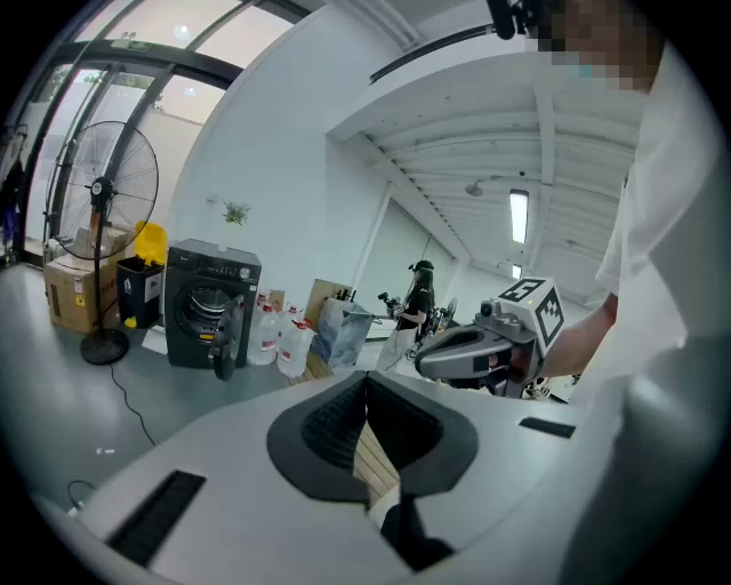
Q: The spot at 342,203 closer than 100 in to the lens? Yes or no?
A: Yes
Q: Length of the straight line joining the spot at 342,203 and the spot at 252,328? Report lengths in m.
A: Approximately 1.716 m.
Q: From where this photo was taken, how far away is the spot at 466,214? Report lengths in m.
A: Roughly 2.704 m from the viewpoint.
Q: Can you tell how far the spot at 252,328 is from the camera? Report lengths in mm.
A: The depth is 1170 mm.
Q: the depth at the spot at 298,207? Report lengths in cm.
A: It's roughly 170.1 cm from the lens.
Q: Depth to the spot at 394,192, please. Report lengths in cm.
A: Around 251.1 cm.
